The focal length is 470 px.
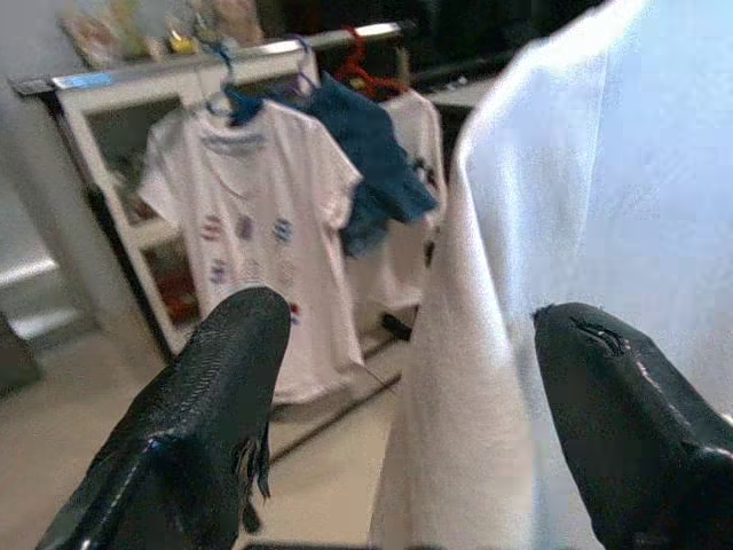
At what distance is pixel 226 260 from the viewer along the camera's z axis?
975mm

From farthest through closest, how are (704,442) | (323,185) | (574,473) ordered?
(323,185)
(574,473)
(704,442)

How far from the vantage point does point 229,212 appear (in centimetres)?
94.3

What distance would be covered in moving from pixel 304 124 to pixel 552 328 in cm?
82.9

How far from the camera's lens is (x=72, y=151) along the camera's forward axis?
2.523 feet

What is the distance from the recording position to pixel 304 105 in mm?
908

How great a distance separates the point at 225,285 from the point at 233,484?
970 millimetres

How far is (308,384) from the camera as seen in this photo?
3.491ft

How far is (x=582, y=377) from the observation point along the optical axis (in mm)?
81

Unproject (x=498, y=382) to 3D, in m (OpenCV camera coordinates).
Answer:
(0.029, 0.024, 0.107)

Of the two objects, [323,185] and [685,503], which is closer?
[685,503]

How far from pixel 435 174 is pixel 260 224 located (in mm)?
400

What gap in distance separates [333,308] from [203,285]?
0.933ft

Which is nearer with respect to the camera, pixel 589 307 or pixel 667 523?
pixel 667 523

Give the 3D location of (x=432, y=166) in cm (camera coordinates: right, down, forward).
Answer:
(13.3, -24.4, 103.3)

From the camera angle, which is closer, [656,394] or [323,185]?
[656,394]

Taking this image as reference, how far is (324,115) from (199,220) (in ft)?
1.08

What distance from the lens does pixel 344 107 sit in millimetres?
915

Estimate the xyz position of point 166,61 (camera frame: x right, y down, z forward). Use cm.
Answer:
(-36.4, -38.0, 81.1)

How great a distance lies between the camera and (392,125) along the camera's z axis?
92.6 cm

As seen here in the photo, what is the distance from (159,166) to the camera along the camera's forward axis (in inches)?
36.21

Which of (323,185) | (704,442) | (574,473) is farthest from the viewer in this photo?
(323,185)
